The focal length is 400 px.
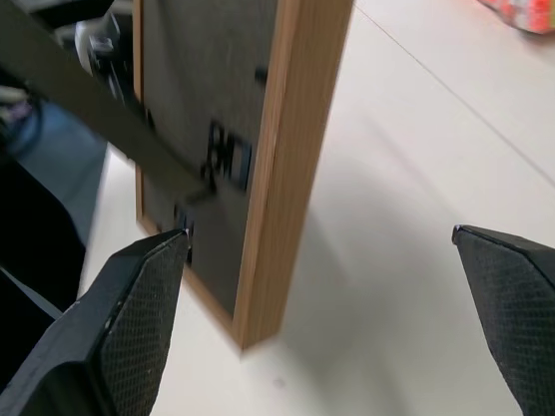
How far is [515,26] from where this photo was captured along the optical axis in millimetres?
376

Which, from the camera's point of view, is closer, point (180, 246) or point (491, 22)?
point (180, 246)

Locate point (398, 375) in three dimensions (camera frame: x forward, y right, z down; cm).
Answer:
(20.7, 6.4, 8.9)

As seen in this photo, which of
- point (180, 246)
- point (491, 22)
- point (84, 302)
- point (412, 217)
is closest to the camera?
point (84, 302)

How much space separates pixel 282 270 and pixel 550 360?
0.319ft

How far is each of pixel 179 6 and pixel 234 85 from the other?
0.173ft

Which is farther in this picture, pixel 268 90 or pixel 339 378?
pixel 339 378

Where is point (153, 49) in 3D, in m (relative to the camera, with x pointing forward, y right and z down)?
(0.185, -0.059, -0.075)

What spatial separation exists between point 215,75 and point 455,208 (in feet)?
0.659

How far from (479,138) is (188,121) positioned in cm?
24.1

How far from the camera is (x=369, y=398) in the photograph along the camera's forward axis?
20.6 centimetres

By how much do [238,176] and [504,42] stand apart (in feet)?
1.160

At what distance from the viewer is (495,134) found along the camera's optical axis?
305mm

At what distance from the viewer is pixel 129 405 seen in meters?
0.066

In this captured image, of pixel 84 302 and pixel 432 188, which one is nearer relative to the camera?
pixel 84 302

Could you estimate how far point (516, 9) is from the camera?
0.360 meters

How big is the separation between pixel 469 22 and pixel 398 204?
25.0 cm

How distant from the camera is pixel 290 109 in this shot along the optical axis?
0.382ft

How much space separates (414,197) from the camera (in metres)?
0.287

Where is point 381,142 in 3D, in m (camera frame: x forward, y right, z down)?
(0.329, 0.088, -0.055)

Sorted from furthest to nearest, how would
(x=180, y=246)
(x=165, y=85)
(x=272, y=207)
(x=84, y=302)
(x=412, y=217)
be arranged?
(x=412, y=217) > (x=165, y=85) > (x=272, y=207) > (x=180, y=246) > (x=84, y=302)

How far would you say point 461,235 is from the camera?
0.326ft

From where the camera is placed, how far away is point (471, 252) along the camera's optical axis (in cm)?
9.4
